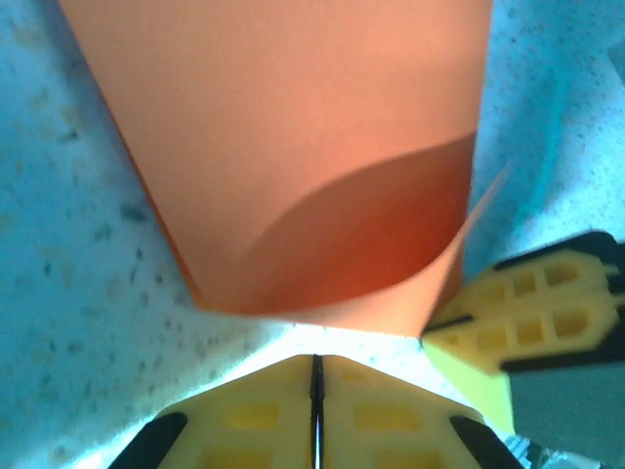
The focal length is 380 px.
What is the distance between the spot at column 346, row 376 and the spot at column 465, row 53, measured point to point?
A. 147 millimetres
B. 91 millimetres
B

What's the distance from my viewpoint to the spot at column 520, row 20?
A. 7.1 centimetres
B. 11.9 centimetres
B

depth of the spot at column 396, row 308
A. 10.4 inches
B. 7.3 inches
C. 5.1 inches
C

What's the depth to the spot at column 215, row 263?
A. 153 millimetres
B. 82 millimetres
B

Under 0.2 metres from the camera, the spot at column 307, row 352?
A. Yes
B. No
A

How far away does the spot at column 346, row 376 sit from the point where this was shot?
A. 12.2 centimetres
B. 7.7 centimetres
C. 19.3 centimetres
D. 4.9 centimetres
B

